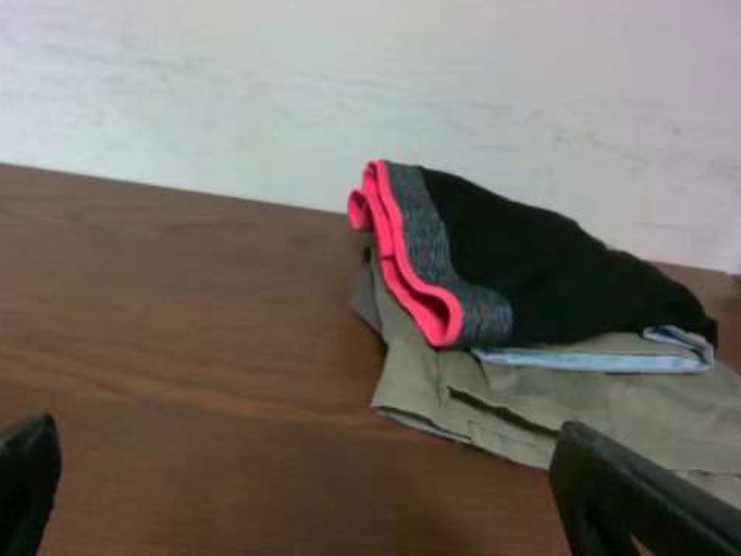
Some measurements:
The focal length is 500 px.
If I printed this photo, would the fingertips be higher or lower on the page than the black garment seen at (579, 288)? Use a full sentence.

In the photo, the fingertips appear lower than the black garment seen at (579, 288).

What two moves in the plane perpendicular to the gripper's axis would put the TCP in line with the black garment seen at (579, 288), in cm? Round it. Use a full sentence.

The alignment correction needed for the black garment seen at (579, 288) in the end effector's frame is 21cm right and 10cm down.

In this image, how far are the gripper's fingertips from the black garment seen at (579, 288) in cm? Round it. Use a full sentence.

From the end effector fingertips to the black garment it is 36cm.

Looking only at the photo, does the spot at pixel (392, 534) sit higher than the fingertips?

No.

